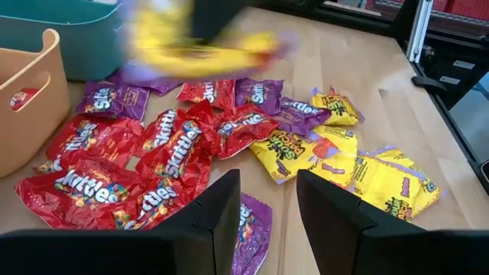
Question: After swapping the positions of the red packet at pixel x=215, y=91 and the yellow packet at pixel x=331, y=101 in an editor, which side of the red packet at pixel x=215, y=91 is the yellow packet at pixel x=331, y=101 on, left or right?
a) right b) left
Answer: b

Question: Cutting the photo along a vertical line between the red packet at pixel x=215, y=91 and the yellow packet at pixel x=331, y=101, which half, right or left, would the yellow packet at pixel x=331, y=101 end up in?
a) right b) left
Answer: a

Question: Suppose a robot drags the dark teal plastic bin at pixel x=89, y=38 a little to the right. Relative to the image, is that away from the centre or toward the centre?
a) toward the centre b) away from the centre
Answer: a

